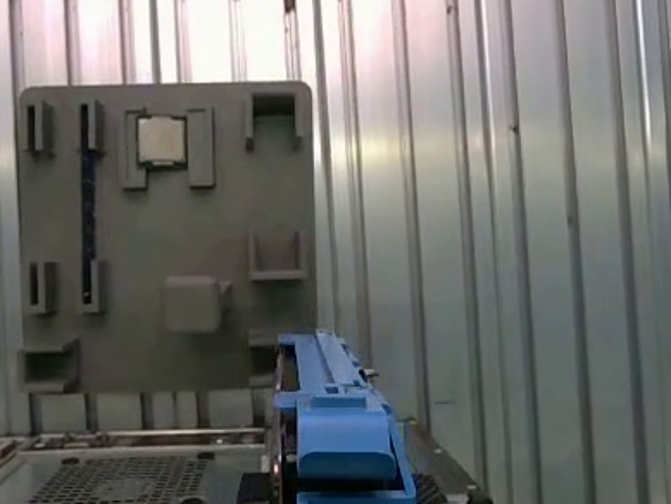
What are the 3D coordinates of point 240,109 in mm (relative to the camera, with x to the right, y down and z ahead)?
(-68, -102, 485)

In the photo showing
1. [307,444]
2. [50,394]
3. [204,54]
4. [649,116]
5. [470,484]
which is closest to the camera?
[307,444]

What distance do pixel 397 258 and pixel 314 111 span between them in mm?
123

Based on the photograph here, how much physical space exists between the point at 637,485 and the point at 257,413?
0.940 feet

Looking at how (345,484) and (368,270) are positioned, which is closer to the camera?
(345,484)

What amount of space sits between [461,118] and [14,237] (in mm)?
337

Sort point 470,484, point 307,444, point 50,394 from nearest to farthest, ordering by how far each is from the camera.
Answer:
point 307,444 < point 470,484 < point 50,394

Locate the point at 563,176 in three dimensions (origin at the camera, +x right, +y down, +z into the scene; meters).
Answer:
(0.169, -0.056, 0.520)

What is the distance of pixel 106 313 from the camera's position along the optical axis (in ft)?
1.543

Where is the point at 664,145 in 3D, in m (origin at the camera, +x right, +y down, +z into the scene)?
(0.246, -0.080, 0.526)

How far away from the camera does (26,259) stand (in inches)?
18.49

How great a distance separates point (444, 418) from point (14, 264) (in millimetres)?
330

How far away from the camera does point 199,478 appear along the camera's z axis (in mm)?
373

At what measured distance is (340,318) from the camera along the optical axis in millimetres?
498

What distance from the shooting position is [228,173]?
482mm

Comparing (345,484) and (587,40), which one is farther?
(587,40)

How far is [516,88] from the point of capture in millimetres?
517

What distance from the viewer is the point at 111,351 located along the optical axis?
47.0 centimetres

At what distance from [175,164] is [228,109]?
55mm

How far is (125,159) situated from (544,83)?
31.2 centimetres

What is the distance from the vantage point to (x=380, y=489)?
12.6cm

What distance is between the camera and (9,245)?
476 millimetres
